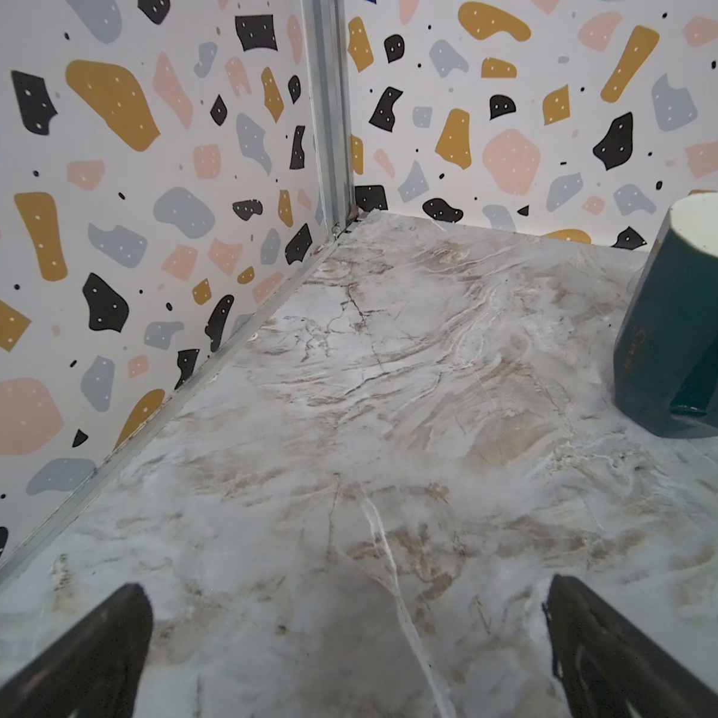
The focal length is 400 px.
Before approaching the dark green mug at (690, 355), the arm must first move 17.2 centimeters to the right and 0.7 centimeters up.
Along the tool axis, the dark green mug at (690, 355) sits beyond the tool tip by 12.0 centimeters.
